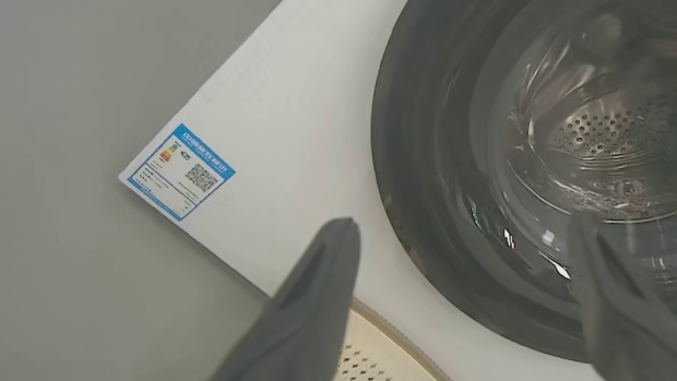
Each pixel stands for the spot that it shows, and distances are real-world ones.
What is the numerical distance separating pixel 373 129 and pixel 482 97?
98 mm

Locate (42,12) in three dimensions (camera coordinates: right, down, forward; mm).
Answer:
(-342, -211, 723)

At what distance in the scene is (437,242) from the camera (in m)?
0.519

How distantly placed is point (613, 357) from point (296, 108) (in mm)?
460

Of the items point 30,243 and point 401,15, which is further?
point 30,243

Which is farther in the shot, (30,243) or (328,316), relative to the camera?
(30,243)

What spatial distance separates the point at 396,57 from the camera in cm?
42.9

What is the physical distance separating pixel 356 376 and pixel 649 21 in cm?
48.3

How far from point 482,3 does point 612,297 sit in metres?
0.363

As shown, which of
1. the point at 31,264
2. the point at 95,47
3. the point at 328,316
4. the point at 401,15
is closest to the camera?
the point at 328,316

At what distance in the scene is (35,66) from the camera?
67.8 cm

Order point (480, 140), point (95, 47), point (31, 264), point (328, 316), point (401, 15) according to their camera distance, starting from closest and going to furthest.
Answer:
point (328, 316), point (401, 15), point (480, 140), point (31, 264), point (95, 47)

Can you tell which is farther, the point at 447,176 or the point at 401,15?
the point at 447,176

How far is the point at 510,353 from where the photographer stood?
61.5 cm

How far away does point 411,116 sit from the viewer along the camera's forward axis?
1.501 feet

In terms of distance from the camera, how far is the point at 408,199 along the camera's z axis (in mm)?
502

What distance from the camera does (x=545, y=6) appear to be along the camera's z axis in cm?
39.8

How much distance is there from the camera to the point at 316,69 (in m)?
0.488

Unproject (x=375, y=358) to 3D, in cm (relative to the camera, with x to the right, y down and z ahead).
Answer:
(4.2, 18.8, 61.5)

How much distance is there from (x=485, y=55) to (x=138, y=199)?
1.396 ft

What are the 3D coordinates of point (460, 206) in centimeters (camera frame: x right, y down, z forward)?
(11.5, 1.7, 50.6)

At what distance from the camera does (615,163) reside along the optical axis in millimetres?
497

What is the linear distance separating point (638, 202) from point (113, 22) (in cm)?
70.1
